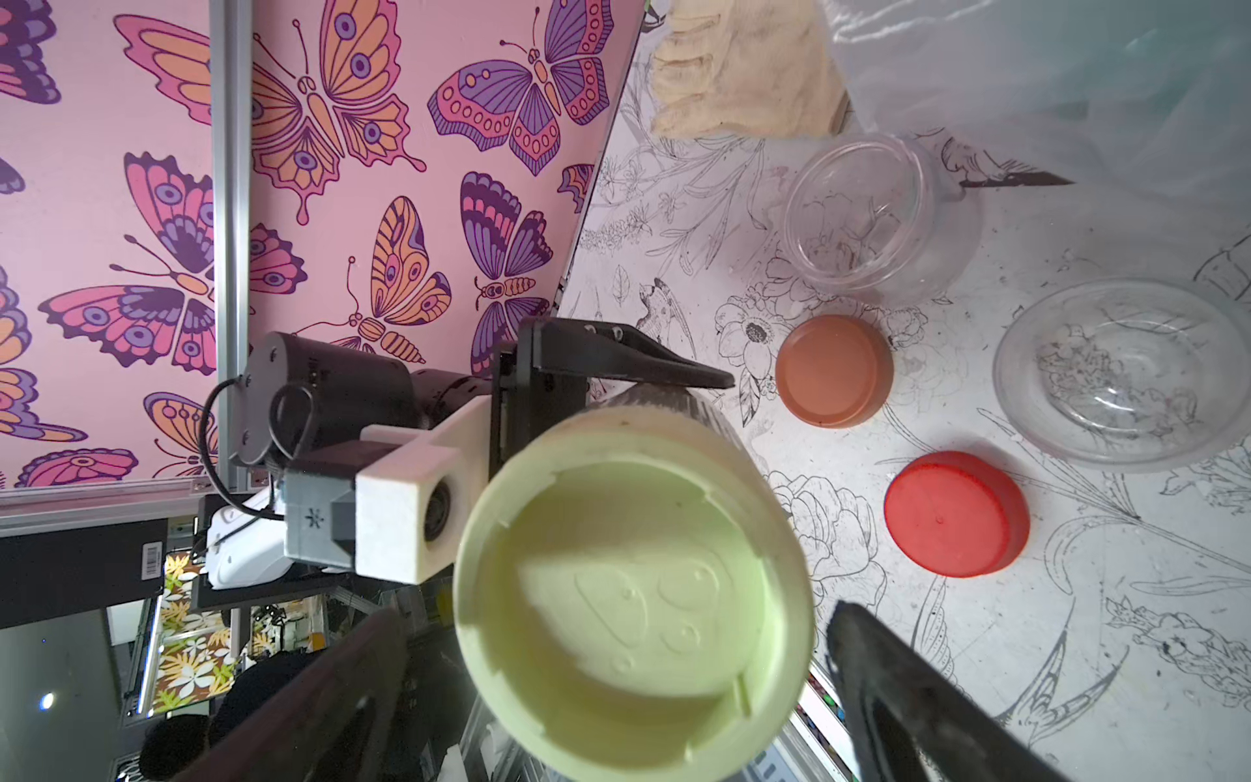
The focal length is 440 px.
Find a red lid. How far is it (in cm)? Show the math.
Position in the image: (958, 514)
Endpoints: (927, 569), (986, 463)
Apparent span = sqrt((986 - 927)^2 + (569 - 463)^2) = 121 px
Real span ≈ 7.0 cm
Distance from the camera = focal length * real span / apparent span = 440 * 7.0 / 121 = 25.5 cm
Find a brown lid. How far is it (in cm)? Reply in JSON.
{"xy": [836, 367], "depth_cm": 33.2}
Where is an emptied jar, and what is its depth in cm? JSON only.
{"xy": [879, 221], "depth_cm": 23.9}
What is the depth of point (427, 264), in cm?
62.4
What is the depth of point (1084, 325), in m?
0.245
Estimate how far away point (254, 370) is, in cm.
20.8
